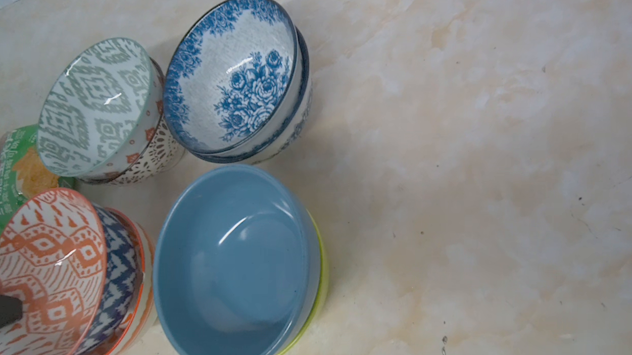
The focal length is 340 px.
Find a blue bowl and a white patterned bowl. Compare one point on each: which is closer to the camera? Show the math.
Blue bowl: pixel (235, 272), depth ≈ 24.5 cm
White patterned bowl: pixel (99, 114), depth ≈ 30.7 cm
Compare the depths: 24.5 < 30.7
Closer: blue bowl
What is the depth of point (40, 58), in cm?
44.6
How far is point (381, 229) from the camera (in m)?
0.252
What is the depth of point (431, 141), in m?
0.256
